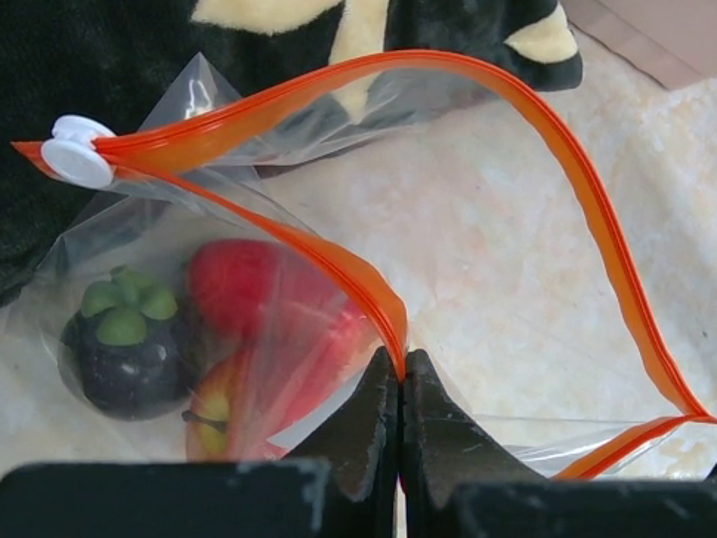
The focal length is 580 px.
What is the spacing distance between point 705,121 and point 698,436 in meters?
0.295

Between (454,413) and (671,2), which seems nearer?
(454,413)

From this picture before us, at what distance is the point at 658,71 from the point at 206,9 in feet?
1.423

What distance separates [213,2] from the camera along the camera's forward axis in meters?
0.211

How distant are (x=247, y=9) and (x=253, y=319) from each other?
0.435 ft

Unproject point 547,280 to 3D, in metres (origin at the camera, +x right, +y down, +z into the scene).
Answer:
(0.143, 0.008, 0.428)

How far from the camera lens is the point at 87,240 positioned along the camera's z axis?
285 mm

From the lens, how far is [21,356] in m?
0.302

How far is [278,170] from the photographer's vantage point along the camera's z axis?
1.215 ft

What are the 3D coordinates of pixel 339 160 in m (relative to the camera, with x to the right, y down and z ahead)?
(-0.012, -0.072, 0.387)

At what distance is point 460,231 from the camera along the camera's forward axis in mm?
409

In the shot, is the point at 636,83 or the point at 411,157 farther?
the point at 636,83

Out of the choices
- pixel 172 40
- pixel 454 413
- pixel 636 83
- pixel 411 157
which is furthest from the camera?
pixel 636 83

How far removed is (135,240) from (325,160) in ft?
0.452

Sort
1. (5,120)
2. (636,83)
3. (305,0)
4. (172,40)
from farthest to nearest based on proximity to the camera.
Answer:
(636,83), (305,0), (172,40), (5,120)

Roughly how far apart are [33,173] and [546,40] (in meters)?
0.302

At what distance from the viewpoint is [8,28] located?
17.1cm

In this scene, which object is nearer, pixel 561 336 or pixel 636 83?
pixel 561 336

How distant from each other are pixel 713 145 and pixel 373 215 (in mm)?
366

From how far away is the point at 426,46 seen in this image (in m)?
0.316

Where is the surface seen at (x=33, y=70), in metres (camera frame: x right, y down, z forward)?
(-0.097, -0.059, 0.181)

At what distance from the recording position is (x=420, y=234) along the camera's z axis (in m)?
0.398

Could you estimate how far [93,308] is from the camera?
28.0 cm
